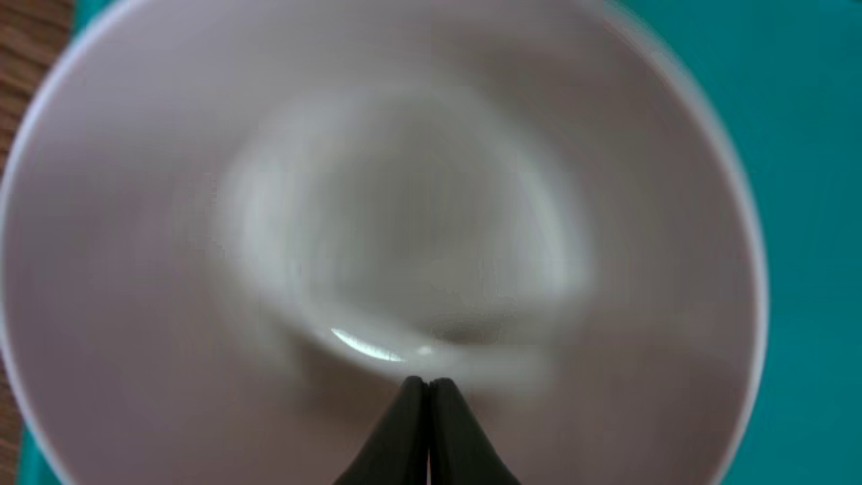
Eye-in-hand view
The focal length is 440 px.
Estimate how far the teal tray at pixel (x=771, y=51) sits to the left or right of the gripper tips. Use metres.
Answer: right 0.080 m
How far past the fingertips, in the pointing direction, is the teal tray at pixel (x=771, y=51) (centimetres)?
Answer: 3.8 cm
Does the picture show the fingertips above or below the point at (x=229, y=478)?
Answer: above
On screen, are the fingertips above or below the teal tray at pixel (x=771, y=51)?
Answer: below
